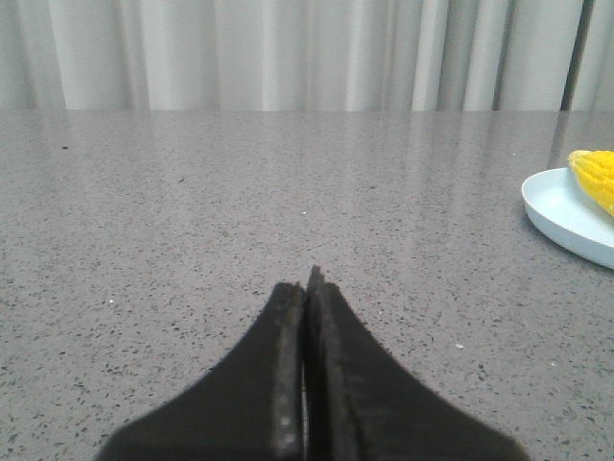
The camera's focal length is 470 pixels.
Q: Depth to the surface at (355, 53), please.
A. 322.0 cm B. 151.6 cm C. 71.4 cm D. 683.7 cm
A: C. 71.4 cm
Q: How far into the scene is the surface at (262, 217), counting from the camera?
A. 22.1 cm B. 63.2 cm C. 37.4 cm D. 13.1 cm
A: C. 37.4 cm
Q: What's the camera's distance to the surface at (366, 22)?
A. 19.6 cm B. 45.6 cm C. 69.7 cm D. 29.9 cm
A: C. 69.7 cm
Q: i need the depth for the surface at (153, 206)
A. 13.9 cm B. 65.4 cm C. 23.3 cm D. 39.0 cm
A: D. 39.0 cm
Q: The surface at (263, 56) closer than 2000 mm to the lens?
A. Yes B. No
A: A. Yes
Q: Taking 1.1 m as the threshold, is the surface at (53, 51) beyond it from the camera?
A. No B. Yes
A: A. No
